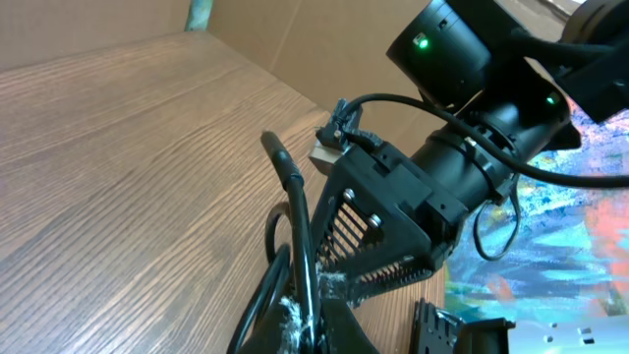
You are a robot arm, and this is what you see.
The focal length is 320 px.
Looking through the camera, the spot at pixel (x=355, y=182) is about 18.0 centimeters away.
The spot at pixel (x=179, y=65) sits 69.2 centimeters from the camera.
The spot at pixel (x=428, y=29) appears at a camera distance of 20.6 centimeters.
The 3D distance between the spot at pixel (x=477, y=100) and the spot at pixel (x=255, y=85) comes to 64.2 centimeters.
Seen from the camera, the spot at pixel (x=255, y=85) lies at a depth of 78.2 centimeters.
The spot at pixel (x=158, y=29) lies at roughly 72.5 centimeters from the camera.
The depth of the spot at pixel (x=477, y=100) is 22.1 centimeters.
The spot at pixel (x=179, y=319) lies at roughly 36.0 centimeters from the camera.
